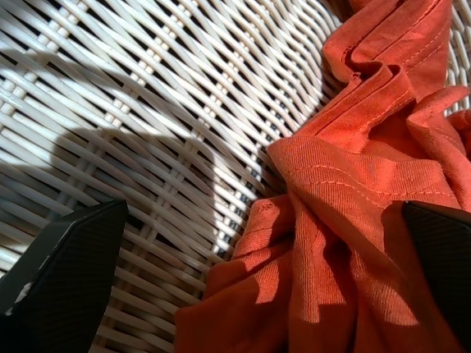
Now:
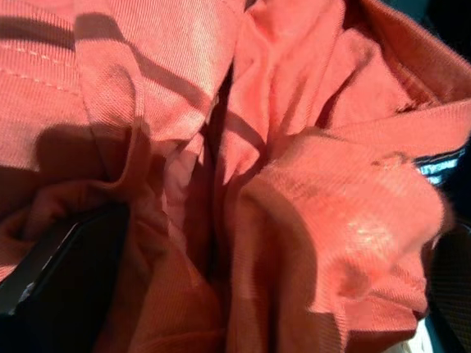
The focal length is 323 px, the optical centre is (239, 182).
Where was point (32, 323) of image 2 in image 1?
on the gripper
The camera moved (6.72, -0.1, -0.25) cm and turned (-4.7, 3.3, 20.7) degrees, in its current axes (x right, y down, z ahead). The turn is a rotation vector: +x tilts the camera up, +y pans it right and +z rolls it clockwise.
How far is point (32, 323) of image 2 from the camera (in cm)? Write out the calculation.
Same point in image 1: it moves with the camera, so can't triangulate
Estimated depth ≈ 6.2 cm
